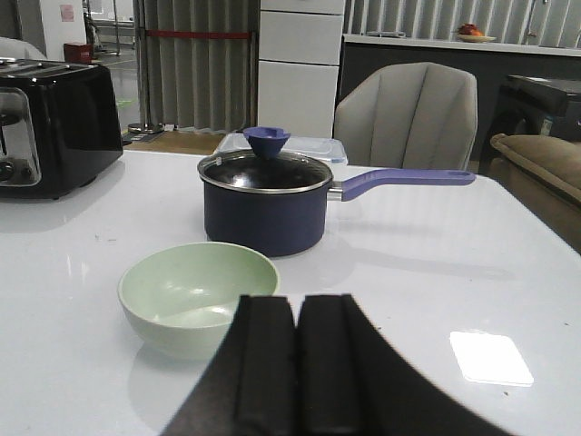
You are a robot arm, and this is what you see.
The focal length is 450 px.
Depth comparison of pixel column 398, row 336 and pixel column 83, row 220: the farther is pixel column 83, row 220.
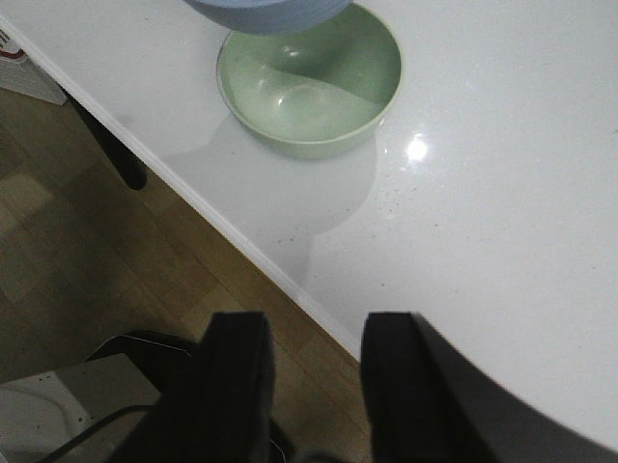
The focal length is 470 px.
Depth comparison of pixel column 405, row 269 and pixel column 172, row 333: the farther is pixel column 172, row 333.
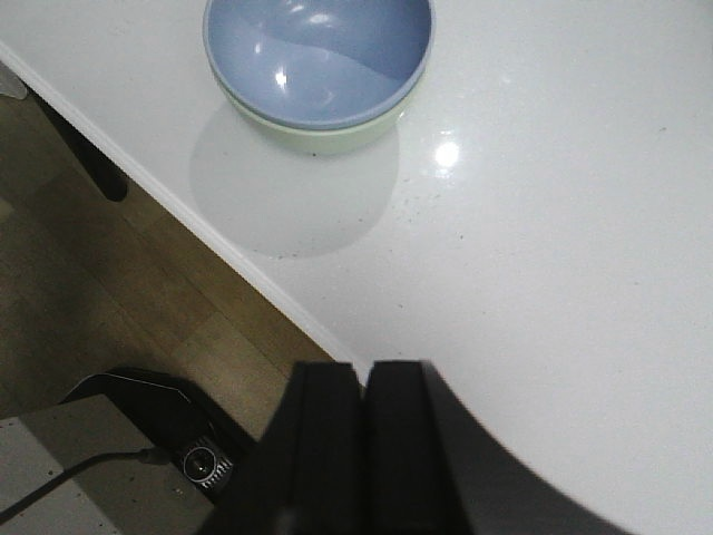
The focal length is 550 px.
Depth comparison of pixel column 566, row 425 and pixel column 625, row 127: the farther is pixel column 625, row 127.
